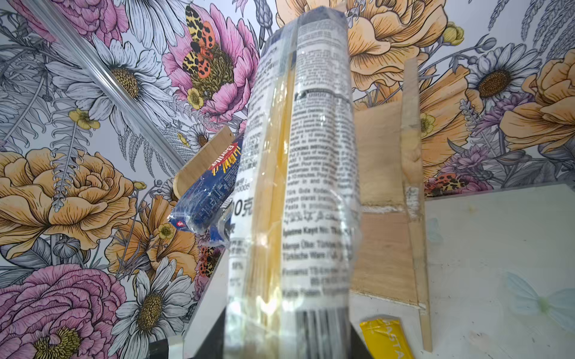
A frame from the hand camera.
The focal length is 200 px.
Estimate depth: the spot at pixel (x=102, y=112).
approximately 65.7 centimetres
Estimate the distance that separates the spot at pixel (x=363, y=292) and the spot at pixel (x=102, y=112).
approximately 88.8 centimetres
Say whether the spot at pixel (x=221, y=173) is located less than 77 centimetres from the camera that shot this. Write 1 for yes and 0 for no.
1
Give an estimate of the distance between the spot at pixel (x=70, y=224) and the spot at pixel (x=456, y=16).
approximately 102.8 centimetres
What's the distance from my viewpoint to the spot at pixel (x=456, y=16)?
approximately 39.8 centimetres
